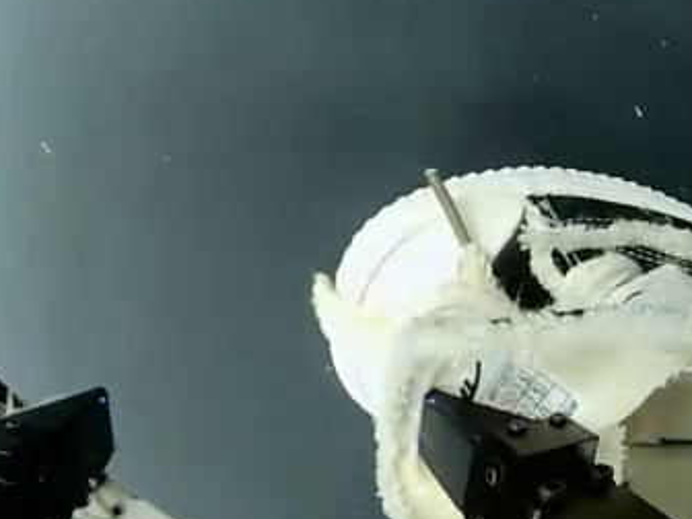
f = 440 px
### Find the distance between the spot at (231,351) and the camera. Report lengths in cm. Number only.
19.8

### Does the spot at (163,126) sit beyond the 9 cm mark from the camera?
Yes

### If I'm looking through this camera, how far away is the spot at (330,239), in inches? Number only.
7.0

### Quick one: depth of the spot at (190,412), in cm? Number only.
21.0

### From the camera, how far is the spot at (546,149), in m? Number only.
0.150

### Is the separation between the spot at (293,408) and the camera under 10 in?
Yes

